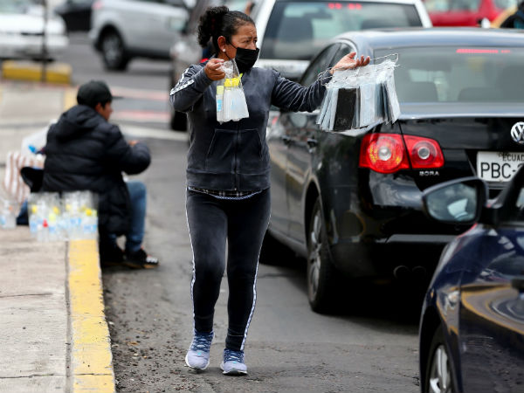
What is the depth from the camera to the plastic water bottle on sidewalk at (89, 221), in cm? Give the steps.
Edge pixels: (89, 208), (89, 238)
Physical size across the view ~ 21.4 cm
Size in the image = 238 - 208 = 30 px
Focal length ~ 2370 px
Depth = focal length * physical size / size in the image = 2370 * 21.4 / 30 = 1690.6 cm
